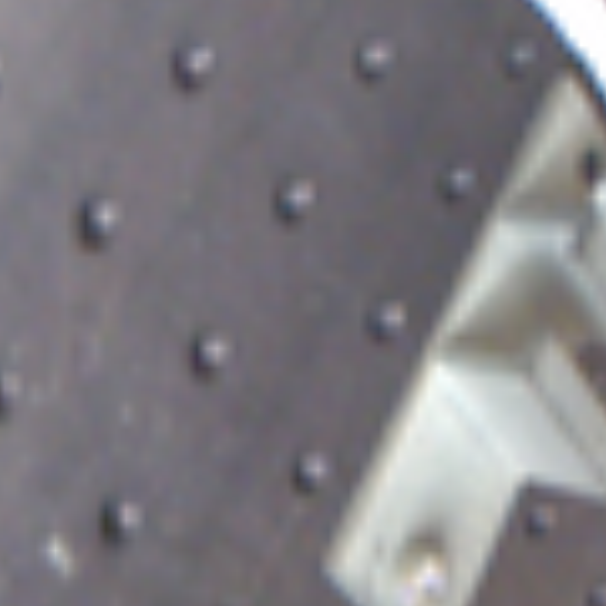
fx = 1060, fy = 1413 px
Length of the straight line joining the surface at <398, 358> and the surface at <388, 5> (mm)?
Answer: about 48 mm
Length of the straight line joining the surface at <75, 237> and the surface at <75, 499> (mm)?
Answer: about 30 mm
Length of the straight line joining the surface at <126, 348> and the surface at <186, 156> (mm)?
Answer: about 25 mm
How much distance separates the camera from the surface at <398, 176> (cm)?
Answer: about 18.8 cm
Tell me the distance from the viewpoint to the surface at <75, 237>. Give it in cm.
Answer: about 15.8 cm
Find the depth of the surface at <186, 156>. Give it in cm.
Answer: about 16.7 cm
